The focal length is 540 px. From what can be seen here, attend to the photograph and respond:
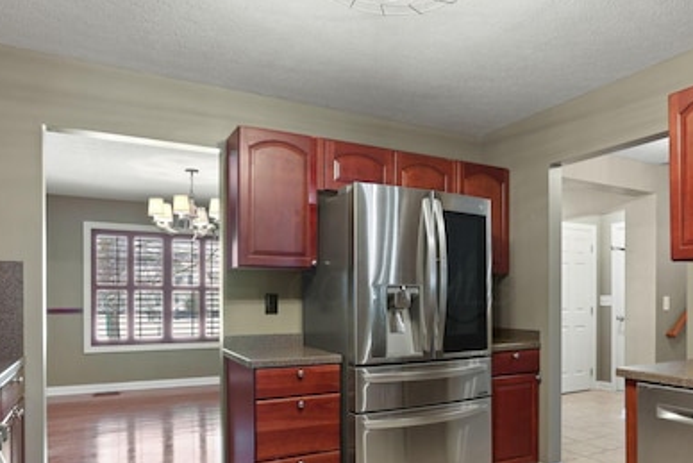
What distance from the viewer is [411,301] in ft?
9.39

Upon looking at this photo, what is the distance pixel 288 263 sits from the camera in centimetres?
309

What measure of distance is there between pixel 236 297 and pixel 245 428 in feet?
2.71

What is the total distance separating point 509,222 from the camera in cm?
381

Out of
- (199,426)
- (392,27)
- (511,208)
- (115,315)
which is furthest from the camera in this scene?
(115,315)

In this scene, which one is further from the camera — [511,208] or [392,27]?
[511,208]

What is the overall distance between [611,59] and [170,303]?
6.12 meters

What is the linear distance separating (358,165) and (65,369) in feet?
16.9

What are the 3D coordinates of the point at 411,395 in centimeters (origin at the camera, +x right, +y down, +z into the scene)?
(35, 88, 280)

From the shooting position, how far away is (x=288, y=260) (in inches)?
122

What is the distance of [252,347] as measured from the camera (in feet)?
10.4

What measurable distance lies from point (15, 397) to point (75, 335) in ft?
15.3

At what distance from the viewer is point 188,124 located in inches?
129

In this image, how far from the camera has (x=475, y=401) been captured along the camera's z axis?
9.85 feet

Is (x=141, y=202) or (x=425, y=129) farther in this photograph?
(x=141, y=202)

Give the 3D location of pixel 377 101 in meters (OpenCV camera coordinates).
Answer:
(0.21, -0.80, 3.50)

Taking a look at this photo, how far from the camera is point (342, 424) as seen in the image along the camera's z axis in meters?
2.78

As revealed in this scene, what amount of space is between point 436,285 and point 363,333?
51cm

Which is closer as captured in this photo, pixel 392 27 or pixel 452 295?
pixel 392 27

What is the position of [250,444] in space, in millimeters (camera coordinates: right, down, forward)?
(-467, 1057, 2649)

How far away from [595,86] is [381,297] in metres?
1.78

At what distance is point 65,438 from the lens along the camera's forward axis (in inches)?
181

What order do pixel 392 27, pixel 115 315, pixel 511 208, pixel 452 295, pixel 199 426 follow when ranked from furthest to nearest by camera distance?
1. pixel 115 315
2. pixel 199 426
3. pixel 511 208
4. pixel 452 295
5. pixel 392 27
